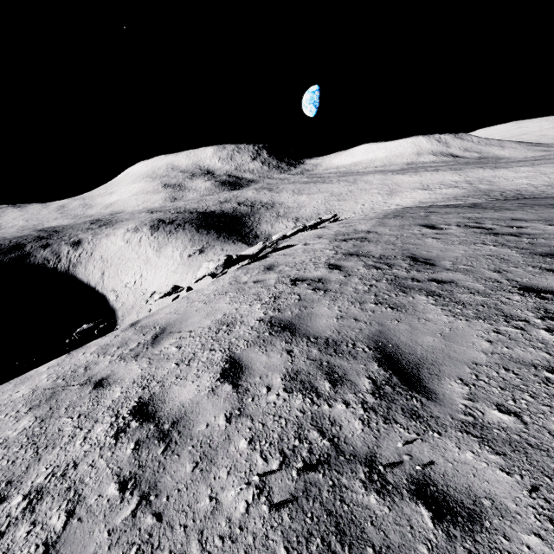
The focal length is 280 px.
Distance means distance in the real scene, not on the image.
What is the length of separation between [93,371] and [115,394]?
1.19m

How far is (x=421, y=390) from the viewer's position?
2736 millimetres

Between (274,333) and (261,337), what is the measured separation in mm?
201

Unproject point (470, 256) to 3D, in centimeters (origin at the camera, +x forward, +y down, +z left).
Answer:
(623, -46, -435)

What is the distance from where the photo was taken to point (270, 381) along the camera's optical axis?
10.3 feet

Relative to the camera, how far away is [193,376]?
3459 mm

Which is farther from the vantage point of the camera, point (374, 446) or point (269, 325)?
point (269, 325)

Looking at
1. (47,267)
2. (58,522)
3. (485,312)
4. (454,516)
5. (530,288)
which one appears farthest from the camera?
(47,267)

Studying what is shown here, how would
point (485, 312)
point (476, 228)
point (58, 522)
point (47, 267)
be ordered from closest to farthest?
point (58, 522) → point (485, 312) → point (476, 228) → point (47, 267)

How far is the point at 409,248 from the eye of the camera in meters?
7.43

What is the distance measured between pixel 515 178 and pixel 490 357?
85356 millimetres

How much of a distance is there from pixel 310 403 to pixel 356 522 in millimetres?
1047

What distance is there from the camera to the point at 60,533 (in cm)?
194

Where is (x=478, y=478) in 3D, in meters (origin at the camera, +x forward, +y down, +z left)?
(1.93, 1.40, -1.40)

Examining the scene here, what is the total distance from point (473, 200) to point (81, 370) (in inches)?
2382

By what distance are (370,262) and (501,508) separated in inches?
212

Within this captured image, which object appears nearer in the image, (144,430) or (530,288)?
(144,430)

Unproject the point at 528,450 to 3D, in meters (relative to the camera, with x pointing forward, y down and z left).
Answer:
(2.06, 1.29, -1.87)

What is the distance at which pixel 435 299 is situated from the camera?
452 cm

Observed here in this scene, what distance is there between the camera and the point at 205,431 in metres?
2.61

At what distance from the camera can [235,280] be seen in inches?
315

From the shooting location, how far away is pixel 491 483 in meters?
1.89

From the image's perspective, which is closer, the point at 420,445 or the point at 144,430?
the point at 420,445
